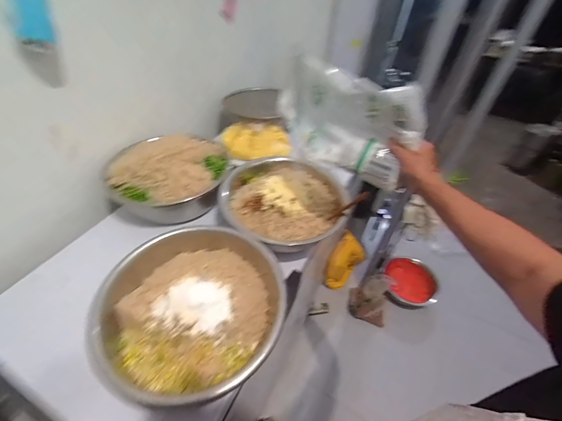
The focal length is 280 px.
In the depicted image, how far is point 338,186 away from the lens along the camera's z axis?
3.086 ft

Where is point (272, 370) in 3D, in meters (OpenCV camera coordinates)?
(-0.046, 0.832, 1.446)

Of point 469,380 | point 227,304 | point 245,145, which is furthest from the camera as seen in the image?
point 469,380

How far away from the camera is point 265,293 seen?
700 mm

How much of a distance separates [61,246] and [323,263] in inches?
45.26

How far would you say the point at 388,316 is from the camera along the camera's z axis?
159.5cm

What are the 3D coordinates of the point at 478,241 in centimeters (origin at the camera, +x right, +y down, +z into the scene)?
(32.9, 5.1, 46.3)

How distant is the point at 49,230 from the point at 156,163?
0.413 metres

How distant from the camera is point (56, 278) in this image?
78.2 cm

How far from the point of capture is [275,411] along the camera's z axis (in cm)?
136.5

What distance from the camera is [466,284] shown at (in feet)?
5.313

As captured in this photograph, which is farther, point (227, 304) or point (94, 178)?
point (94, 178)

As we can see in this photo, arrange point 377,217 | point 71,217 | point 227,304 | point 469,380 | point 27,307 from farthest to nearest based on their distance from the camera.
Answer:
point 377,217, point 469,380, point 71,217, point 27,307, point 227,304

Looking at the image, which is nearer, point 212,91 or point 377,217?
point 212,91

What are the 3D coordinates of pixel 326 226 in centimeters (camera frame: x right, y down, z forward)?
(13.1, 4.6, 80.6)

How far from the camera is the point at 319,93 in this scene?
598 mm

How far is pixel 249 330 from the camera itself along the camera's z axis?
2.016ft

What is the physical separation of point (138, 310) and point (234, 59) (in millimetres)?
1306

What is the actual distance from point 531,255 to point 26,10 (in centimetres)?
105.0

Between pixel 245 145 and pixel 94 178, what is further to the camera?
pixel 245 145

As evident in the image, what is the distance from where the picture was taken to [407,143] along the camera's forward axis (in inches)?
21.48

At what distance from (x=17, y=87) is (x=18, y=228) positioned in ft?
1.365

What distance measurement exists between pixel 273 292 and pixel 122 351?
1.139ft
